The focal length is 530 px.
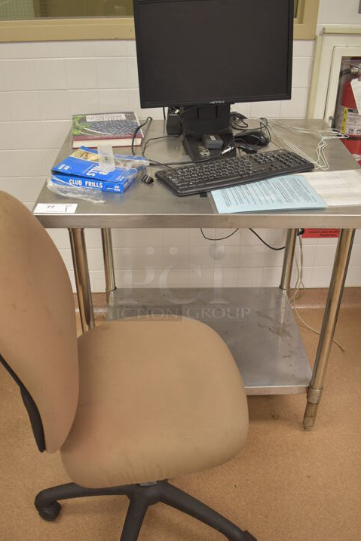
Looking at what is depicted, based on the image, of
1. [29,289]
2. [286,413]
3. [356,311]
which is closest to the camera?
[29,289]

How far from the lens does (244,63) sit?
1602 millimetres

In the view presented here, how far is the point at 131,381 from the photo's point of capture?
1256 mm

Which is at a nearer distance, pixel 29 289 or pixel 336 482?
pixel 29 289

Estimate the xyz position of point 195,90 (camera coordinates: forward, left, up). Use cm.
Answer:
(160, -5, 54)

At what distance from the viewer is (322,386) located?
5.65ft

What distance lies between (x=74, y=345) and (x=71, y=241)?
460 mm

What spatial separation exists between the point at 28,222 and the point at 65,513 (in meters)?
0.91

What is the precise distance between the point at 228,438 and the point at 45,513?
2.21 ft

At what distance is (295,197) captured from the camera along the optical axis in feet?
4.45

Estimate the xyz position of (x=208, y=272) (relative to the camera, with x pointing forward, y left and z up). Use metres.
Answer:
(2.33, -0.12, -0.01)

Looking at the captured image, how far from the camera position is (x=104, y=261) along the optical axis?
2.11 m

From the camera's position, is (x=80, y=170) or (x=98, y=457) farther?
(x=80, y=170)

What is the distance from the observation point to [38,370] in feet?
2.89

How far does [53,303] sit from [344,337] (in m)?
1.52

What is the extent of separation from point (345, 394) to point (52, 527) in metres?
1.11

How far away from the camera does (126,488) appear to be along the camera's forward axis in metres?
1.39

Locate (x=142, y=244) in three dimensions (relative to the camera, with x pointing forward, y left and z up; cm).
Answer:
(225, 16, 11)

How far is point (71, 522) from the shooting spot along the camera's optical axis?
4.86 ft

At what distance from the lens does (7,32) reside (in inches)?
71.7

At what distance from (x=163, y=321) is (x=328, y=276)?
1.17 m

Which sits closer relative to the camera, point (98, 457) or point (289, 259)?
point (98, 457)

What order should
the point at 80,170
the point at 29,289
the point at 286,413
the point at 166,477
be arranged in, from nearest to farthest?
1. the point at 29,289
2. the point at 166,477
3. the point at 80,170
4. the point at 286,413
